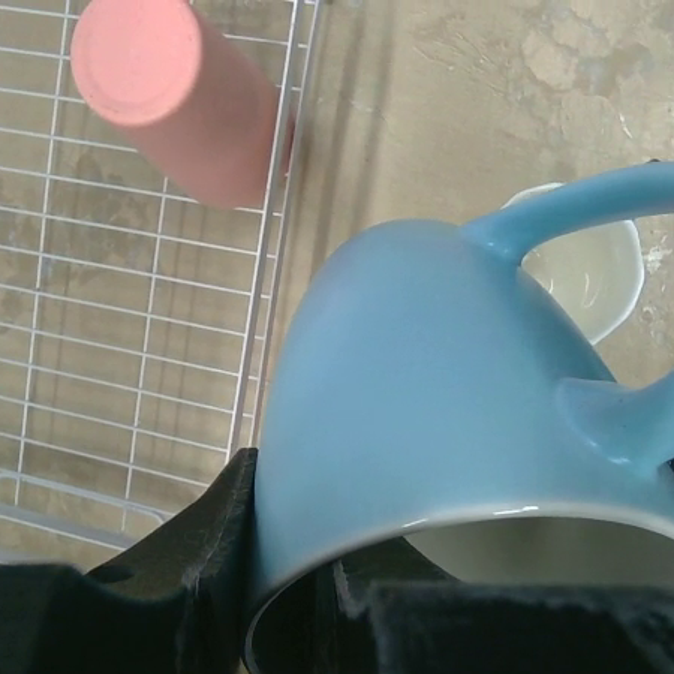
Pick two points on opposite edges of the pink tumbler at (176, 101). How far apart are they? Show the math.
Actual span: about 6.6 cm
Edges: (136, 146), (230, 41)
Span in pixels = sqrt((230 - 136)^2 + (146 - 41)^2) = 141 px
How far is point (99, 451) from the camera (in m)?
0.455
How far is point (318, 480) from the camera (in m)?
0.089
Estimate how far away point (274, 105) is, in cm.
32.6
